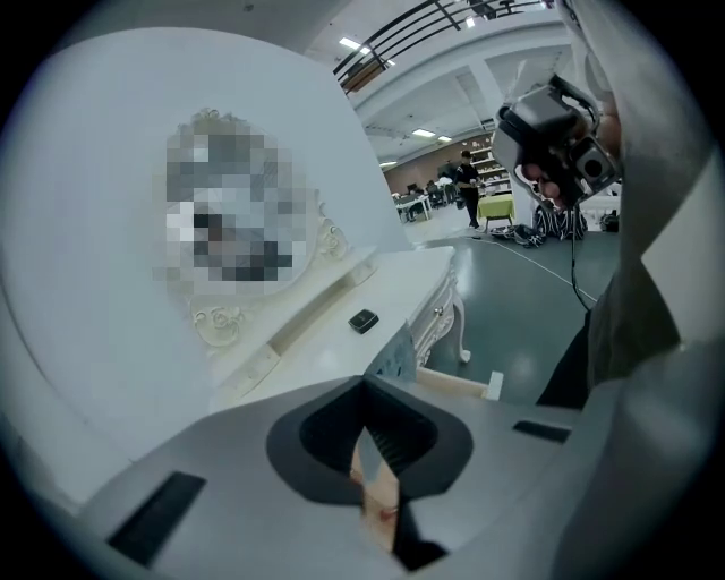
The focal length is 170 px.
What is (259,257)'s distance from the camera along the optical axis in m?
0.520

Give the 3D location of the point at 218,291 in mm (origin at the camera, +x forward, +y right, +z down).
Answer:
(419, -419, 4)

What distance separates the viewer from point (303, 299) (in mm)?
544

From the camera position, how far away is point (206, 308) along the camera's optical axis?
0.396 metres

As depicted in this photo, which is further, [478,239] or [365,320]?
[478,239]

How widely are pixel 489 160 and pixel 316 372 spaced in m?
6.729

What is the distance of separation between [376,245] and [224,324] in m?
0.773

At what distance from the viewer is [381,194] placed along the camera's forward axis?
3.121 ft

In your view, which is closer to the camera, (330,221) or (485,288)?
(330,221)

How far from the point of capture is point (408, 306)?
0.440m

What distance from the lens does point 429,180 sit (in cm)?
485.4

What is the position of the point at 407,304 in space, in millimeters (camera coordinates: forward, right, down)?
(450, 125, 37)

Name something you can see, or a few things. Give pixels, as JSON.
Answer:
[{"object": "packet", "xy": [394, 354]}]

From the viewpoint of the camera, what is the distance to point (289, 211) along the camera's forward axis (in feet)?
1.932

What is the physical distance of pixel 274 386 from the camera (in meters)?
0.377

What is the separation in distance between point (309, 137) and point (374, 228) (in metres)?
0.546

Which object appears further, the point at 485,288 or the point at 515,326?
the point at 485,288

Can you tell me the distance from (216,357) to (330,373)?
371 millimetres
